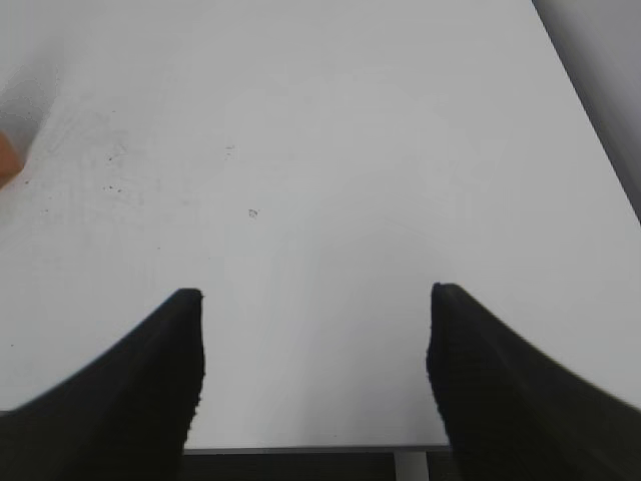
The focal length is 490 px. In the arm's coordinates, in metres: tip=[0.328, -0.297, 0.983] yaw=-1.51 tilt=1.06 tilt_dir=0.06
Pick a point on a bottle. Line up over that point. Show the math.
Bottle: pixel (7, 157)
Going straight down, the gripper lands at: (314, 477)
Gap right in the picture ≈ -0.267 m
Gap up in the picture ≈ 0.257 m
Picture right, in the arm's axes = (cos(yaw), sin(yaw)) = (cos(-1.51), sin(-1.51)) = (0.061, -0.998)
Picture up, in the arm's axes = (-sin(yaw), cos(yaw)) = (0.998, 0.061)
Move = gap right * picture right + gap up * picture up = -0.267 * (0.061, -0.998) + 0.257 * (0.998, 0.061) = (0.240, 0.282) m
Target = tip + move = (0.328, -0.297) + (0.240, 0.282) = (0.568, -0.015) m
Distance to move = sqrt(0.240^2 + 0.282^2) = 0.370 m
Already lined up (within 0.02 m)? 0.370 >= 0.02, so no
